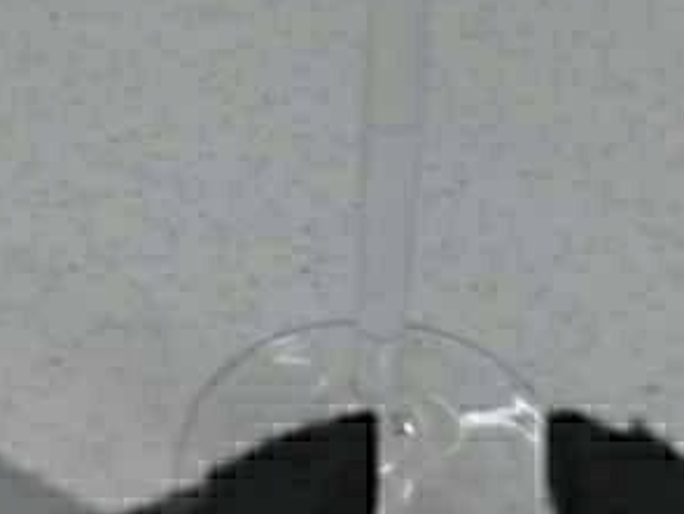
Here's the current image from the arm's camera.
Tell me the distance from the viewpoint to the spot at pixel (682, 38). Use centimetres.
About 37.8 cm.
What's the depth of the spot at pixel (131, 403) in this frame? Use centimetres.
About 28.4 cm.
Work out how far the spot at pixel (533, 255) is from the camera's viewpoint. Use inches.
About 12.4 in.
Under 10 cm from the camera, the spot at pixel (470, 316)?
No.
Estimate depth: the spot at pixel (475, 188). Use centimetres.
About 33.2 cm.
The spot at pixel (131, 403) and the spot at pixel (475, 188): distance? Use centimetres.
About 9.2 cm.
